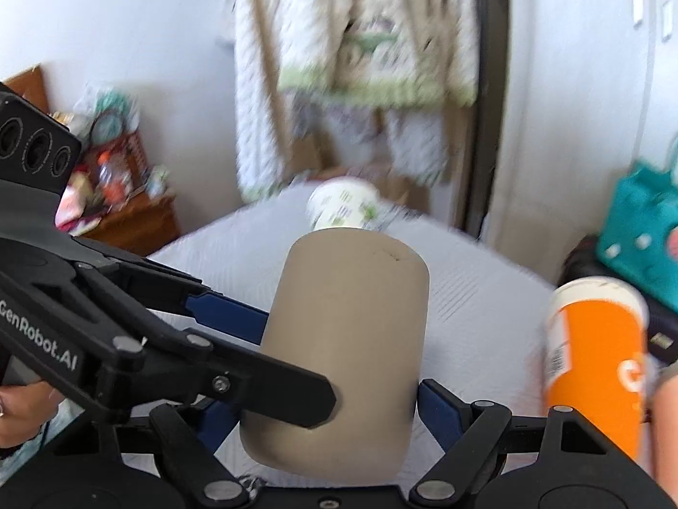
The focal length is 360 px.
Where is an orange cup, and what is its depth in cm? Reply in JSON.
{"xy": [598, 318], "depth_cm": 18.0}
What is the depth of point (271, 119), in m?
0.827
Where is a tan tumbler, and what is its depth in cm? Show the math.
Position in the image: (348, 311)
Opposite edges: (264, 335), (419, 373)
Apparent span = √((419 − 264)² + (373 − 335)²) = 160 px
True span ≈ 6.1 cm
Distance = focal length × true span / apparent span = 360 × 6.1 / 160 = 13.7 cm
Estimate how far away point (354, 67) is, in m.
0.602
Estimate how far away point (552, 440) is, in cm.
6.6
